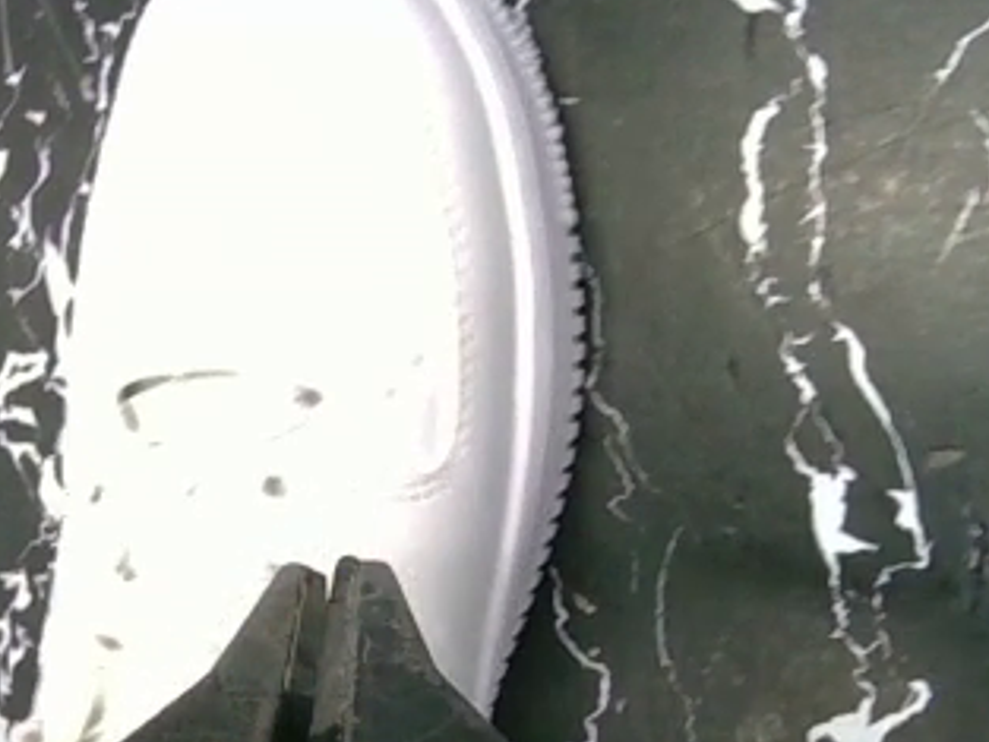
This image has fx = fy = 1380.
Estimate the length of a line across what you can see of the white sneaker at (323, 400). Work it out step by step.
Actual size ≈ 8.7 cm
Endpoints: (64, 350), (570, 448)
Size in the image = sqrt((570 - 64)^2 + (448 - 350)^2) = 515 px
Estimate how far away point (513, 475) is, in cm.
22.2
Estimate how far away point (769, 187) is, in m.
0.241
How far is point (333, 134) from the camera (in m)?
0.216
